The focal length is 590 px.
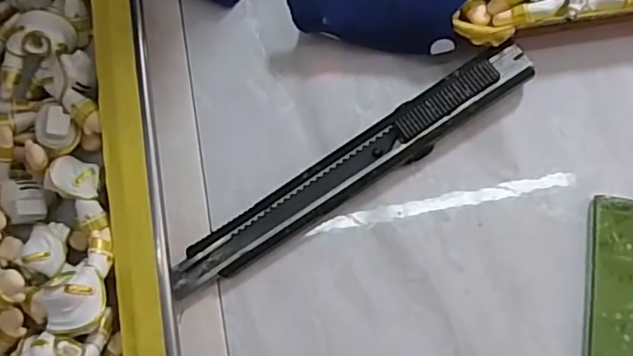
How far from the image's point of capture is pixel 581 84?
0.621ft

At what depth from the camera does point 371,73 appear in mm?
200

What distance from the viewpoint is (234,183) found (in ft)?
0.651

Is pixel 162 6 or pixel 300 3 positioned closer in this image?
pixel 300 3

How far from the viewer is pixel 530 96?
191mm

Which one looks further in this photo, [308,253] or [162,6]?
[162,6]

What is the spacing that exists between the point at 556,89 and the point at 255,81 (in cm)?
10.0

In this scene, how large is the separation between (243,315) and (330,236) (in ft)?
0.125

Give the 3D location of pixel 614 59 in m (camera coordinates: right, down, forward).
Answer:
(0.096, -0.038, 0.189)

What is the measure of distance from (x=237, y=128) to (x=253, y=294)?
0.056m

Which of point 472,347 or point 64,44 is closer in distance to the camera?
point 472,347

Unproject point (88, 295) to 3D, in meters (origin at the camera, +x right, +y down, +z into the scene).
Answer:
(-0.066, 0.034, 0.171)

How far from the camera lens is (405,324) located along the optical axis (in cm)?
18.2

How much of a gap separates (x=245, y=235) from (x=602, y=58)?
0.128 meters

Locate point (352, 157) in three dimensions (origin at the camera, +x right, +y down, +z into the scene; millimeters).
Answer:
(11, -6, 187)

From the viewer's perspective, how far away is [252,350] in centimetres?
18.8

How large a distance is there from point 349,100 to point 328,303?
6.8 centimetres

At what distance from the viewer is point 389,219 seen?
0.190m

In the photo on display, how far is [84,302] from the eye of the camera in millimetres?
170

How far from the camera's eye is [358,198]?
0.629 ft
